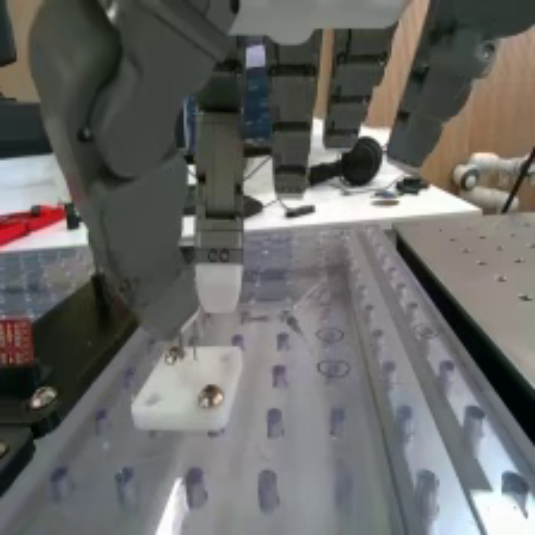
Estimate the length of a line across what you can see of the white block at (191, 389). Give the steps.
Real size ≈ 4.1 cm
Edge pixels: (142, 389), (237, 389)
Apparent size = 237 − 142 = 95 px
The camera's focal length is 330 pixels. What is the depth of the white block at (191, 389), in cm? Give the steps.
Depth = focal length × real size ÷ apparent size = 330 × 4.1 ÷ 95 = 14.2 cm
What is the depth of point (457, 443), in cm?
11.1
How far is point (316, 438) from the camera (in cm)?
11.9
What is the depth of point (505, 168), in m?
2.157
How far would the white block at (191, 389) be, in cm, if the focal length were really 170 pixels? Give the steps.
Depth = focal length × real size ÷ apparent size = 170 × 4.1 ÷ 95 = 7.3 cm
